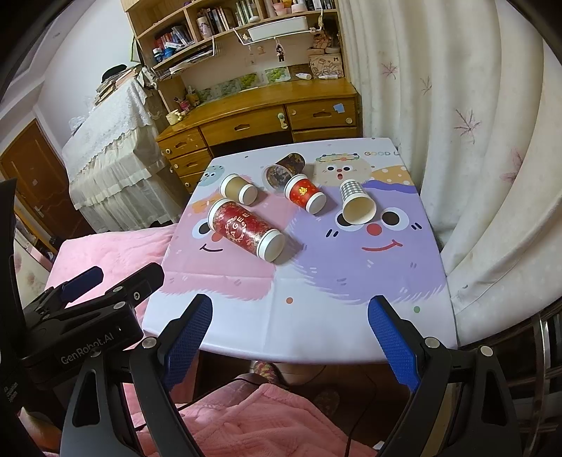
Roughly how far is the spot at pixel [209, 156] from the spot at pixel [160, 152] in the actual scene?
=> 17.9 inches.
Which is closer to where the photo was taken from, the spot at pixel [209, 156] or the spot at pixel [240, 155]?
=> The spot at pixel [240, 155].
Distance from camera: which is greater, the spot at pixel [330, 207] or the spot at pixel [243, 165]?
=> The spot at pixel [243, 165].
The spot at pixel [211, 262] or the spot at pixel [160, 152]: which one is nearer the camera?
=> The spot at pixel [211, 262].
What's the 3D distance the spot at pixel [240, 155] to the spot at pixel [211, 262]?
=> 18.1 inches.
